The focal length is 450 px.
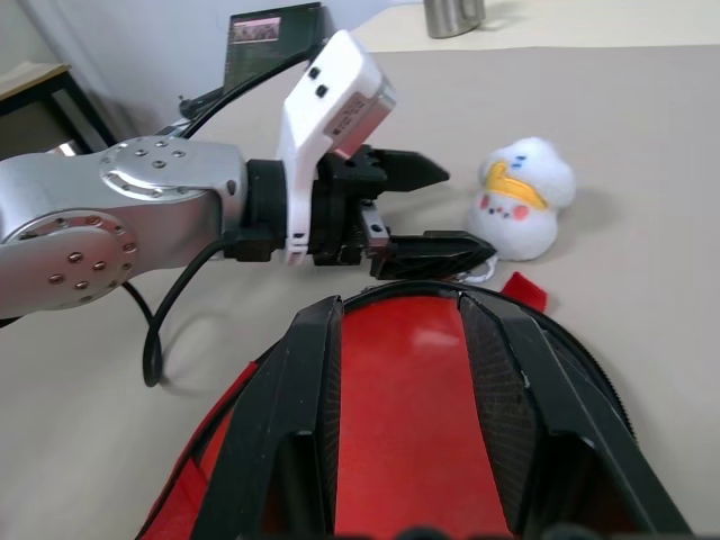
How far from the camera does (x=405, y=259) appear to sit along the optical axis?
0.24 m

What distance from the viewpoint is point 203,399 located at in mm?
260

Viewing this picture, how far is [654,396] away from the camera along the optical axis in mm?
182

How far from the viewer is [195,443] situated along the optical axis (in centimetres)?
22.1

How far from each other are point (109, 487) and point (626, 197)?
1.131ft

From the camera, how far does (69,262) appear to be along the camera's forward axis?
7.35 inches

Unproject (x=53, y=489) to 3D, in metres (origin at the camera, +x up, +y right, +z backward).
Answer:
(-0.125, -0.171, -0.250)

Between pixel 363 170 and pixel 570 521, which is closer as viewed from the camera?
pixel 570 521

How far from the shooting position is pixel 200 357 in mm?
284

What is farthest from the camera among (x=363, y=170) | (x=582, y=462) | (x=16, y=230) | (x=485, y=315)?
(x=363, y=170)

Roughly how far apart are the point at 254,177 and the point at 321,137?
0.152ft

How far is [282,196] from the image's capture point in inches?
8.85

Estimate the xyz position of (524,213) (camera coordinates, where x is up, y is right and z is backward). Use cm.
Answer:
(3.2, 9.4, -24.5)

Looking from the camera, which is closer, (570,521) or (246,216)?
(570,521)

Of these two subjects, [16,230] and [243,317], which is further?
[243,317]

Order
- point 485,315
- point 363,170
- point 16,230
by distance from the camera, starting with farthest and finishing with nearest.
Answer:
point 363,170 > point 16,230 > point 485,315

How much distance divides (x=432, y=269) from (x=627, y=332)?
0.10 metres

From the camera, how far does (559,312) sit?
0.750ft

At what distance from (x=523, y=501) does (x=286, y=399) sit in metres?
0.04

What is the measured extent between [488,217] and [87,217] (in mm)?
202

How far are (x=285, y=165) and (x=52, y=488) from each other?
0.23 m

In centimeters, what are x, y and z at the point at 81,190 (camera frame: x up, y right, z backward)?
(3.4, -11.7, -18.8)

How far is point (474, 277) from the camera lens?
257 millimetres
